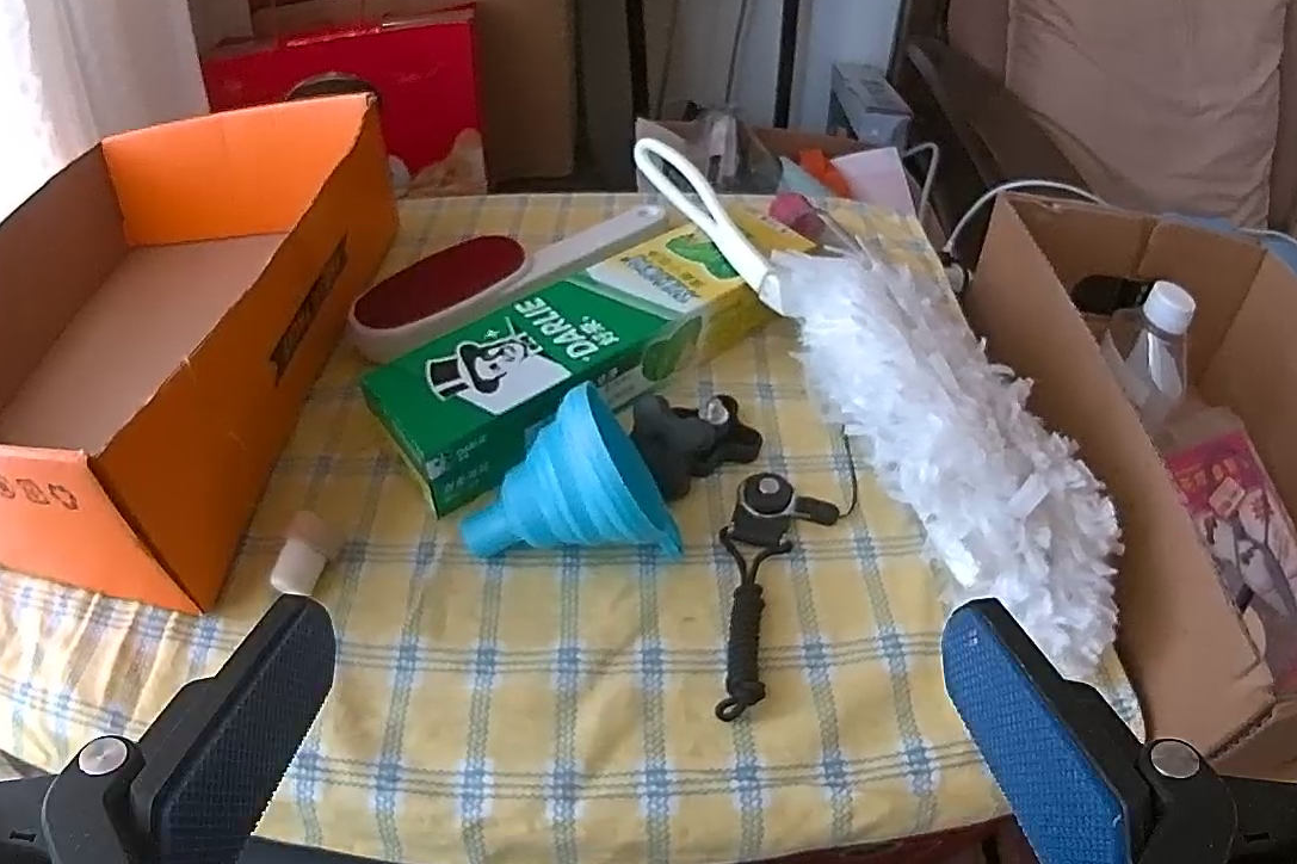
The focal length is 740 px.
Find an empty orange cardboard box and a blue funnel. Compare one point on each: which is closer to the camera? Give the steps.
Empty orange cardboard box: pixel (155, 477), depth ≈ 21.2 cm
Blue funnel: pixel (574, 477), depth ≈ 24.6 cm
Comparison: 21.2 < 24.6
Closer: empty orange cardboard box
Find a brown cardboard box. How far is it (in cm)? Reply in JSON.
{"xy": [1241, 500], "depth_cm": 33.7}
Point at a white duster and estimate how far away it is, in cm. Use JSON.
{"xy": [931, 418], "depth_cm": 24.7}
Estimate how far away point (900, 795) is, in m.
0.20
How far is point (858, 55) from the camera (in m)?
1.12
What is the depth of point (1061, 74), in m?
0.78
